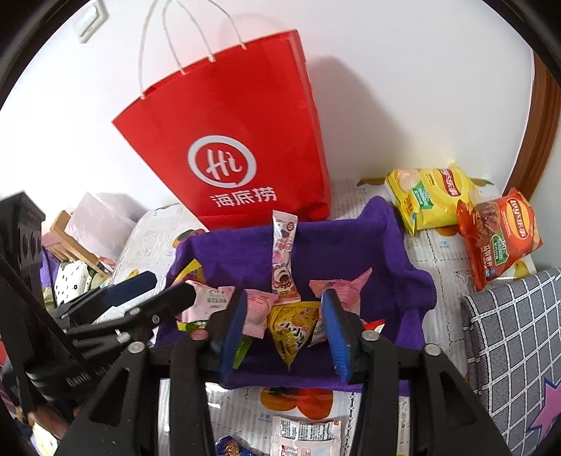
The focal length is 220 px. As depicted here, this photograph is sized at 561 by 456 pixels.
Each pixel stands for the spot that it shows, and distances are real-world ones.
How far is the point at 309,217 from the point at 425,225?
6.85 inches

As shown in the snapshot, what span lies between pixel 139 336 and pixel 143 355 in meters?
0.036

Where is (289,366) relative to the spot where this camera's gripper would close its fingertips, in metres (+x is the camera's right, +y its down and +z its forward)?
(0.003, 0.104, 0.080)

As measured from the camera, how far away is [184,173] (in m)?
0.250

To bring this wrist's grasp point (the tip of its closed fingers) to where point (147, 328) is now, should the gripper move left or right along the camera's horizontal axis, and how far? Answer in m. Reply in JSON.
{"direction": "left", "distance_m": 0.077}

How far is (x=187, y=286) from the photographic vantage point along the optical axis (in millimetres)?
133

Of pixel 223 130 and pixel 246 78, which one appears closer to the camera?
pixel 246 78

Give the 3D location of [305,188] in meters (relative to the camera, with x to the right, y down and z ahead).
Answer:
(0.026, -0.064, 0.267)

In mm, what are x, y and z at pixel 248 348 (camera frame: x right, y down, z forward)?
(-44, 134, 239)

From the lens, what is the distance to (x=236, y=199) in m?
0.293

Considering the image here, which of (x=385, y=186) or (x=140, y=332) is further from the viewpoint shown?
(x=385, y=186)

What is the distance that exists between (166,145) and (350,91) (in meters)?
0.264

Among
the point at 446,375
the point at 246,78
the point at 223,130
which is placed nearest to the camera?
the point at 446,375

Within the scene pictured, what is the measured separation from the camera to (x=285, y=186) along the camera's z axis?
10.41 inches

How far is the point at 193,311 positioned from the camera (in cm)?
22.3

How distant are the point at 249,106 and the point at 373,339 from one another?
200 millimetres

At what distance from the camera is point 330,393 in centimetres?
18.8

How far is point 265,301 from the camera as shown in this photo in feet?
0.819

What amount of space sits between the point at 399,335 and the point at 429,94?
1.138ft

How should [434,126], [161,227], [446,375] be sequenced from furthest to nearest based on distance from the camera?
[161,227]
[434,126]
[446,375]

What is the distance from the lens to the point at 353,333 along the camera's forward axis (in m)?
0.076

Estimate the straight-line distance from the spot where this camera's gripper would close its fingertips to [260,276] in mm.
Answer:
178

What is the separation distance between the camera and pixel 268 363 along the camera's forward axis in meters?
0.221

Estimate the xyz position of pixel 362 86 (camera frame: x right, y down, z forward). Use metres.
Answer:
(0.114, -0.224, 0.242)

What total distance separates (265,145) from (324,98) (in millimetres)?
150

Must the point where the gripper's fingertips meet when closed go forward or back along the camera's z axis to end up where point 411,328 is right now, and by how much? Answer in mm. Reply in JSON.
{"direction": "forward", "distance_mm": 56}
